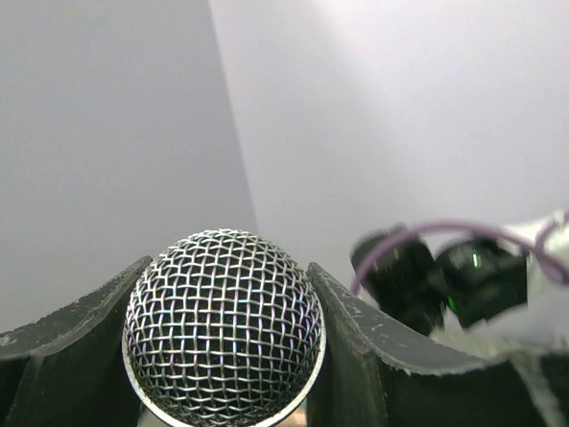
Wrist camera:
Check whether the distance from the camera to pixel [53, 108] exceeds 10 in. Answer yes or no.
Yes.
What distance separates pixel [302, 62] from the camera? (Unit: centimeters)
89.7
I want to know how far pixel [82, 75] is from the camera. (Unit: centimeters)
72.4
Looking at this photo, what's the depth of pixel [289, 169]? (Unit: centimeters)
103.8
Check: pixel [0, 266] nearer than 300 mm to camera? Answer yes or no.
No.
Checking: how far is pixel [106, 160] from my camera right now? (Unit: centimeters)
77.7
